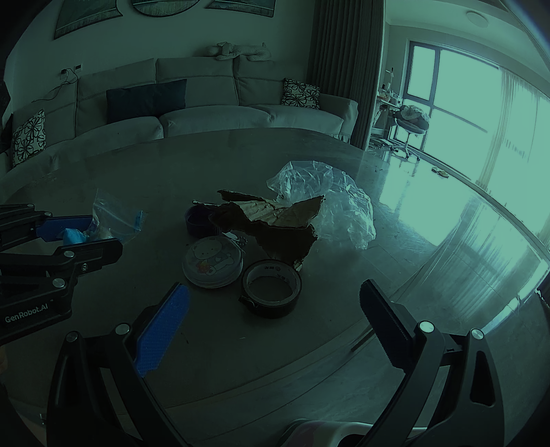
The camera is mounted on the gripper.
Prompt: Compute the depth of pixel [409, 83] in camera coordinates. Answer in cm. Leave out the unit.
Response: 252.1

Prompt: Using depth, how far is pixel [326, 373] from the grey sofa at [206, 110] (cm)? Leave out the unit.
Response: 150.7

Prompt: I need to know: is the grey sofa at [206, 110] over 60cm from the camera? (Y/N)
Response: Y.

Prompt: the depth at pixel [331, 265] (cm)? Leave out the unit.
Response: 20.3

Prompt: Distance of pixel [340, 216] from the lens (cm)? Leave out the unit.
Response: 20.5

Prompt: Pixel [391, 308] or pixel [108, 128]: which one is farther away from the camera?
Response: pixel [108, 128]

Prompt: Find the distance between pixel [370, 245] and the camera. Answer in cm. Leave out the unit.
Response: 23.4

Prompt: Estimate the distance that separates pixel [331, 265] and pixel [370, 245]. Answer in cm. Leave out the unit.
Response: 6.7

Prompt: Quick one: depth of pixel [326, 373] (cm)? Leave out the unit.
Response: 43.8

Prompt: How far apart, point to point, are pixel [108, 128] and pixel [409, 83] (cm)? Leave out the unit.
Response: 424.6

